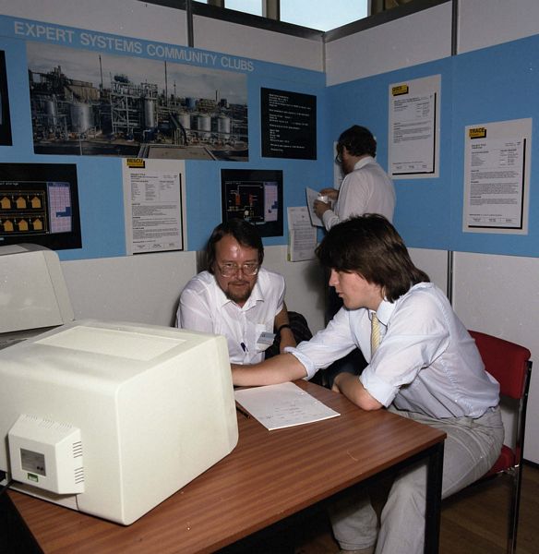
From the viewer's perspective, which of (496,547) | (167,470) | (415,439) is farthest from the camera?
(496,547)

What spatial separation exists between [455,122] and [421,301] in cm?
166

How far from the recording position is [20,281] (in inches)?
53.2

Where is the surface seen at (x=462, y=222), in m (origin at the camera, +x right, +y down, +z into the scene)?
(1.04, -0.29, 2.91)

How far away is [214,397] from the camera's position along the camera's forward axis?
1145mm

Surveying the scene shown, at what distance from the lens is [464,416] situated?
172 cm

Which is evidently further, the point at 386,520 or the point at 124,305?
the point at 124,305

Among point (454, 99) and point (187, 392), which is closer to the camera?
point (187, 392)

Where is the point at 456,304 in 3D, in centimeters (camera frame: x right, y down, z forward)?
(103, 15, 298)

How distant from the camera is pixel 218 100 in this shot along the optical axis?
3.18 metres

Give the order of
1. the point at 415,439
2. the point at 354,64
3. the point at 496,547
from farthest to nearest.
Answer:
1. the point at 354,64
2. the point at 496,547
3. the point at 415,439

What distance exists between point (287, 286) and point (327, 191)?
2.25 feet

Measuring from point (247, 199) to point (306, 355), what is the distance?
1710mm

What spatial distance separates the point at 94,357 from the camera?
1062 mm

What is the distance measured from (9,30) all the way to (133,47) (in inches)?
23.7

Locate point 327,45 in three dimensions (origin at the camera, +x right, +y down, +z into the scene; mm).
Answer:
(386, -1548, 3633)

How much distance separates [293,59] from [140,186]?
1.38m

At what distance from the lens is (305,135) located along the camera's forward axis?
3.62 meters

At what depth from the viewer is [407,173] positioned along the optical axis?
3168mm

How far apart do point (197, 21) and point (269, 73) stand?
0.56 m

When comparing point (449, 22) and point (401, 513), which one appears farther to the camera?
point (449, 22)

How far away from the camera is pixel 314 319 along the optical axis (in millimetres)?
3756

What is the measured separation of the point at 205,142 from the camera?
3141mm
